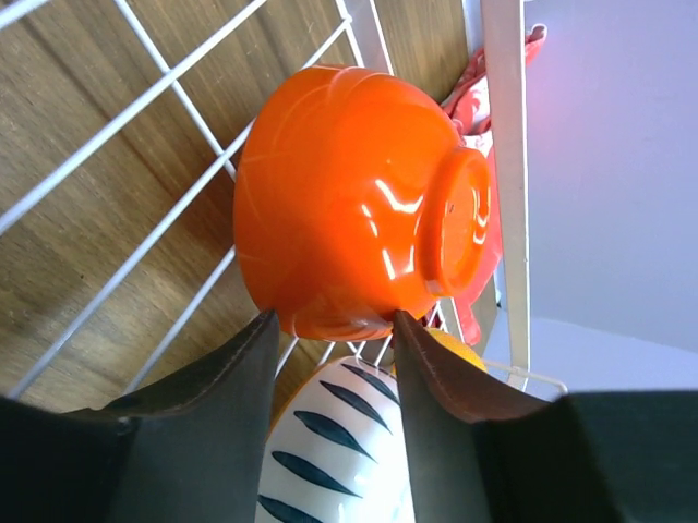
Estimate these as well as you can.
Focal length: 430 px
<question>Camera distance of the white bowl at 335,458?</question>
<answer>6 inches</answer>
<question>Depth estimate for the glossy red-orange round bowl at 362,202, please.</question>
<answer>5 inches</answer>
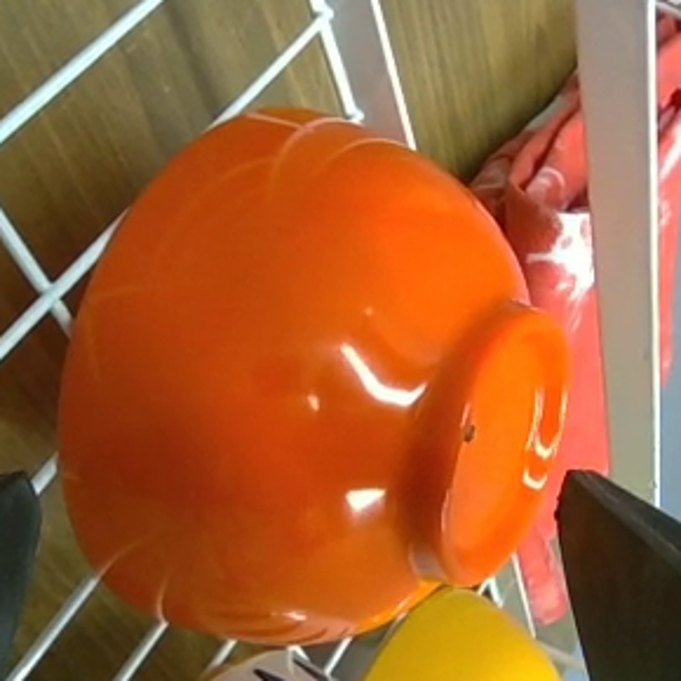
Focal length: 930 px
<question>Camera distance of the glossy red-orange round bowl at 313,383?</question>
<answer>6 inches</answer>
